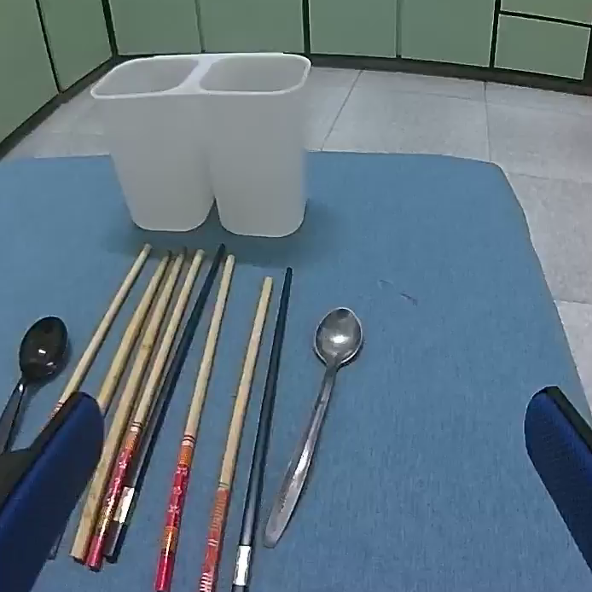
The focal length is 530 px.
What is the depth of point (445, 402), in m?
0.279
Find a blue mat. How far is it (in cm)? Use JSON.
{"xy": [400, 260], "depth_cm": 37.4}
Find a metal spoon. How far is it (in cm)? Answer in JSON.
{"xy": [323, 405], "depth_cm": 27.5}
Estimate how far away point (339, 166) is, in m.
0.475
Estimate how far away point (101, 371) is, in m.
0.302
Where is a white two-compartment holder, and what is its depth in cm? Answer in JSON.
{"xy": [212, 149], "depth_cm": 35.6}
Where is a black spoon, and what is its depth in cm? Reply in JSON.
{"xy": [33, 362], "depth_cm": 28.9}
